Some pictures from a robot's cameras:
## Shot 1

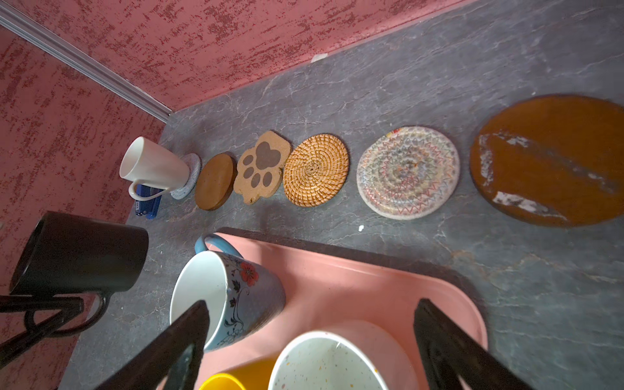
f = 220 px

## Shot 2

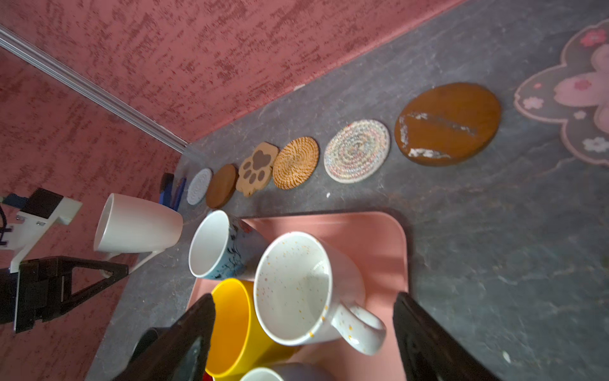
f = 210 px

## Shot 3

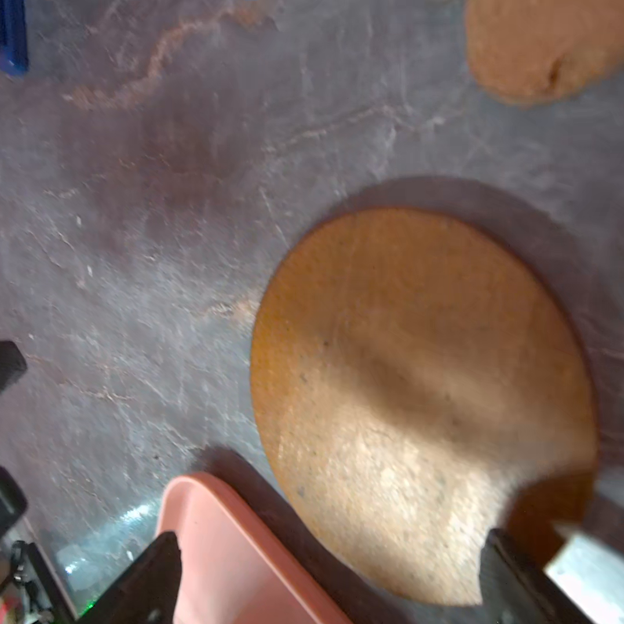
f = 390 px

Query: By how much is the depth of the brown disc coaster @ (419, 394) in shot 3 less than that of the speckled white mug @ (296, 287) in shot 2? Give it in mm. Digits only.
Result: 154
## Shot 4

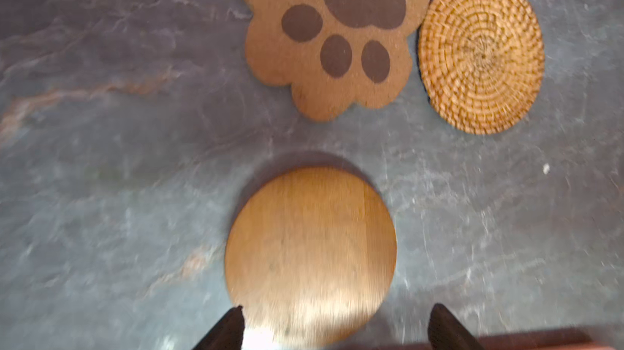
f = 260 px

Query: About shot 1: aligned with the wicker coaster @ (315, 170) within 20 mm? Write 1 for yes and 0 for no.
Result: 0
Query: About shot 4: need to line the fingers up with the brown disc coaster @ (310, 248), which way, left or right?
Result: left
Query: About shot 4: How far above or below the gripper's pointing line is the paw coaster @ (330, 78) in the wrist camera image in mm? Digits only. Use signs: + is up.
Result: 65
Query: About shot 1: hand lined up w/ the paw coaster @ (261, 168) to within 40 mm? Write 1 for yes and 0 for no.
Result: 0
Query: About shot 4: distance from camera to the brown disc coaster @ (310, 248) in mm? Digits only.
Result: 163
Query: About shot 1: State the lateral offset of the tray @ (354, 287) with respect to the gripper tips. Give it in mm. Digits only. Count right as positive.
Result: 52
